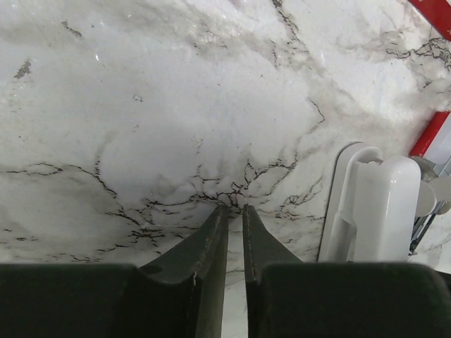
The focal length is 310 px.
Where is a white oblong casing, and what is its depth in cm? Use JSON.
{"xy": [387, 181], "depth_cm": 14.9}
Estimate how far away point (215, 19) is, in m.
0.115
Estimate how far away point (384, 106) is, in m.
0.179
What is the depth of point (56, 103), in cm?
10.1
